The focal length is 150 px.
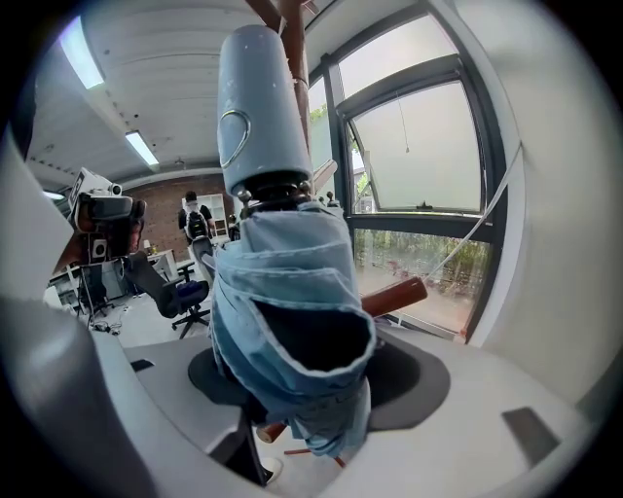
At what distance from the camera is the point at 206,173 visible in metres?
3.246

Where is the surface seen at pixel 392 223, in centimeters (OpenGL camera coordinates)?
(49.0, 16.6, -81.9)

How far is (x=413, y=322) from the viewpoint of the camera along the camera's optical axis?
99.3 cm

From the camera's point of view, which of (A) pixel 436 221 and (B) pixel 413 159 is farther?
(B) pixel 413 159

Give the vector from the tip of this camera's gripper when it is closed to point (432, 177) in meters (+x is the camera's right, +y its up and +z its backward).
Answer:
(0.828, 0.551, -0.665)

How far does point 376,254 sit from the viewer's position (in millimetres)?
1201

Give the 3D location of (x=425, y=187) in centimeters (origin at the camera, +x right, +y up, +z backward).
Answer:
(81.3, 45.3, -84.7)

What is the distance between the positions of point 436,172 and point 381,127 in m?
0.508

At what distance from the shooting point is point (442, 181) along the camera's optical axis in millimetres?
731

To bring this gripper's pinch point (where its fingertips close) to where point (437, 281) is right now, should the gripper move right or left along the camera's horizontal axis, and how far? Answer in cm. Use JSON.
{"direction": "right", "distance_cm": 89.7}

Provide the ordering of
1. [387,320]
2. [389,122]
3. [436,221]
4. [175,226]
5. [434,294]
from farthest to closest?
1. [175,226]
2. [387,320]
3. [434,294]
4. [389,122]
5. [436,221]

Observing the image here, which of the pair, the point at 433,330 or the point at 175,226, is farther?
the point at 175,226

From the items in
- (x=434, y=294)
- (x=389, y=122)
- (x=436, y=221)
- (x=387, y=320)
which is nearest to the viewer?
(x=436, y=221)

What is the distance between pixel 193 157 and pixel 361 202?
430.6 cm

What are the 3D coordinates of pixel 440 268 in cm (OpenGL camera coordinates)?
(87.2, -12.5, -80.7)

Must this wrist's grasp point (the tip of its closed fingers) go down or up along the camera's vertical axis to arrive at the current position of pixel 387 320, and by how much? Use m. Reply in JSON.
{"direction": "down", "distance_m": 0.519}

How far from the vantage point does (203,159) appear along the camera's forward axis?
3.033 metres

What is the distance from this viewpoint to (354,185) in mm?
1088

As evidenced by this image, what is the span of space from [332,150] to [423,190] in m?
0.747

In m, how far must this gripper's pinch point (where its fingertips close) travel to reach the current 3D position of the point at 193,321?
2.148

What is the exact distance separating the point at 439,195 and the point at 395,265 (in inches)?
24.32

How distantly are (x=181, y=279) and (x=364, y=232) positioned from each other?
1.785 metres

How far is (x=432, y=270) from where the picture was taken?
85.9 cm

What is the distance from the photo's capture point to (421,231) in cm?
68.7

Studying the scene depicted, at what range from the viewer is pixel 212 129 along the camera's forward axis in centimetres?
203.8

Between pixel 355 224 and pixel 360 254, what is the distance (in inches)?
12.29

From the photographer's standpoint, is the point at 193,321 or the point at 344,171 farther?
the point at 193,321
